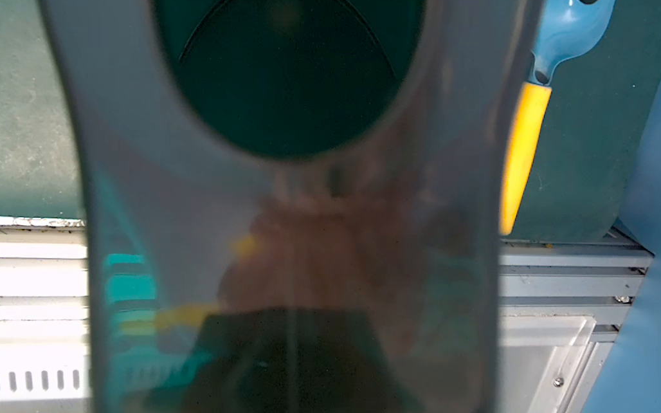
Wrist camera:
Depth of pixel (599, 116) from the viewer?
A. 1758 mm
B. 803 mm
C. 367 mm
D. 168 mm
C.

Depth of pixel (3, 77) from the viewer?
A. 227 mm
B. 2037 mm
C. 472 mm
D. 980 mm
A.

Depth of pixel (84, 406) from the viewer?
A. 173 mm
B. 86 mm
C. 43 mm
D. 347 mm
D.

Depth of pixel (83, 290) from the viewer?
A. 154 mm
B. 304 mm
B.

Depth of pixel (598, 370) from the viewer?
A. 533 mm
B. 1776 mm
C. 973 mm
A.

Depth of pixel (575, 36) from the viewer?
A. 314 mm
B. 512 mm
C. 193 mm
A.

